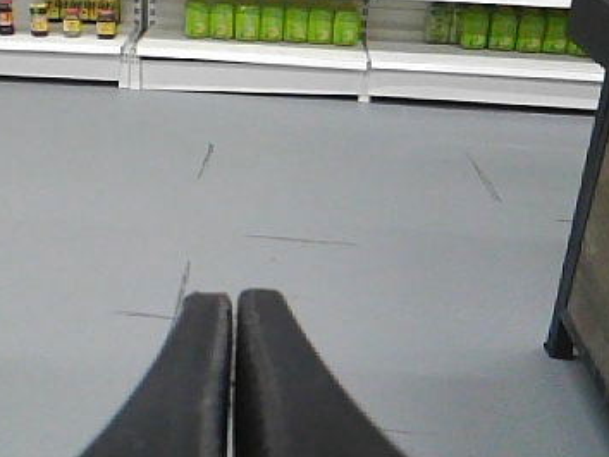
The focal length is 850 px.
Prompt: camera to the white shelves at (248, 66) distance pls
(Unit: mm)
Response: 3154mm.

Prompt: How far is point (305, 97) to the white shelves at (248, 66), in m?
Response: 0.251m.

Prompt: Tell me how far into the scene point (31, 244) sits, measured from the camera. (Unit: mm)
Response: 2047mm.

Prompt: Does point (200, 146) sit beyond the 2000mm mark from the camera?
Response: Yes.

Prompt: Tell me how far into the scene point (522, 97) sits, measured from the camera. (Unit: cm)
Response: 321.9cm.

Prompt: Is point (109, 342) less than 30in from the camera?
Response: No.

